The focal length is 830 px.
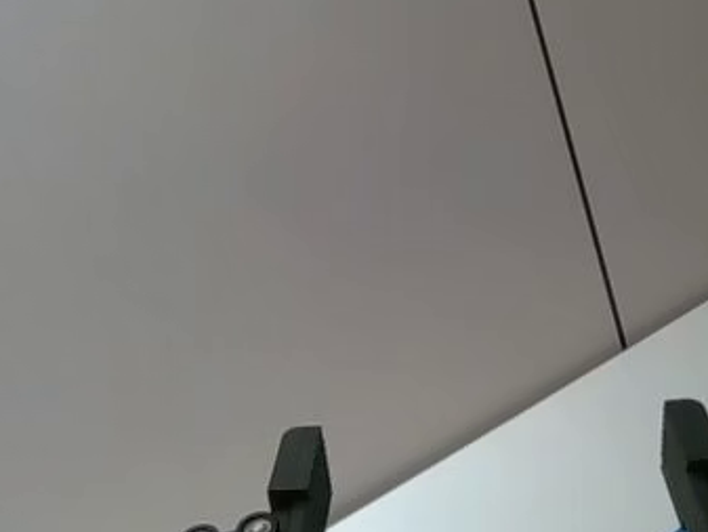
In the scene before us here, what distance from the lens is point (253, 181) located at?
482 mm

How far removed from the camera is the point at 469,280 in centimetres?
54.5

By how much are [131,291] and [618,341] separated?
340 millimetres

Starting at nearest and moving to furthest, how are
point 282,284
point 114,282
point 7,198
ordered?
1. point 7,198
2. point 114,282
3. point 282,284

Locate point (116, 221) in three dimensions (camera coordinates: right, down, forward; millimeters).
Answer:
(-126, -25, 464)

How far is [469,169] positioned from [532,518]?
0.21 metres

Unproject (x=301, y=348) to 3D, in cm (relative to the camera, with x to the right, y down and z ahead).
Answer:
(-3.0, 4.8, 51.9)

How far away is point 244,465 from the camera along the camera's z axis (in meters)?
0.53

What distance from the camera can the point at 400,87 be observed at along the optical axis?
1.619 ft

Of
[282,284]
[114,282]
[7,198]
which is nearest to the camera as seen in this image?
[7,198]

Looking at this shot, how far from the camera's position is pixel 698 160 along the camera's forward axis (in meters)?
0.58

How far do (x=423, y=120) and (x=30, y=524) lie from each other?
0.31 metres

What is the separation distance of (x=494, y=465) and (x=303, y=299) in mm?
161

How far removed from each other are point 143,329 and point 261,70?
0.16 m

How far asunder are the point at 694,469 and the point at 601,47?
423 millimetres

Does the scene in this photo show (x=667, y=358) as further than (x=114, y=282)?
Yes

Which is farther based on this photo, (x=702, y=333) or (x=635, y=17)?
(x=702, y=333)

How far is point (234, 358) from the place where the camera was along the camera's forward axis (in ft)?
1.67

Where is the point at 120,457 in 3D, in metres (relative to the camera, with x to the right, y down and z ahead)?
(-0.128, 0.105, 0.501)

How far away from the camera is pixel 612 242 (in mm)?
575

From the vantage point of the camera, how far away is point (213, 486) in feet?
1.72

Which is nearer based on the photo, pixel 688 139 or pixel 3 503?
pixel 3 503

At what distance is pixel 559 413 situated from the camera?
0.56m
